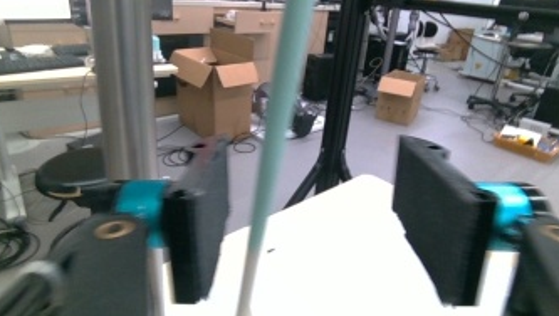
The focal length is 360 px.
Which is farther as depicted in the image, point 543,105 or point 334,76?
point 543,105

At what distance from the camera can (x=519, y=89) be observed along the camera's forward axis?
340.1 centimetres

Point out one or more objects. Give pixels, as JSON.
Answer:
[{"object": "long pale green utensil", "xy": [282, 113]}]

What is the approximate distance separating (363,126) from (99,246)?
281.2cm

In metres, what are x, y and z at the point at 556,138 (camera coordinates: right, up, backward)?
(2.126, 0.149, -2.785)

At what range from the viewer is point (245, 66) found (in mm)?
2112

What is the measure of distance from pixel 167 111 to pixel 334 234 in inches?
87.69

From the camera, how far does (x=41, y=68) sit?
130.6cm

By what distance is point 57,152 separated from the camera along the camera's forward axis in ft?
6.735

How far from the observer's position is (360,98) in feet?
11.233

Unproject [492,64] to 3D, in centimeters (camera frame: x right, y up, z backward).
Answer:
(218.8, 95.8, -369.6)

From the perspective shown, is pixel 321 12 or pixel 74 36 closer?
pixel 74 36

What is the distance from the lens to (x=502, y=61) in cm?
329.9

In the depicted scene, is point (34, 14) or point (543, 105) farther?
point (543, 105)

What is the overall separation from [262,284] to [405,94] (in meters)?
2.518

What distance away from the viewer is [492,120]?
313.7cm

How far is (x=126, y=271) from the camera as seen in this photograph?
57mm

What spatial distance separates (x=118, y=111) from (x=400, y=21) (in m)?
3.779
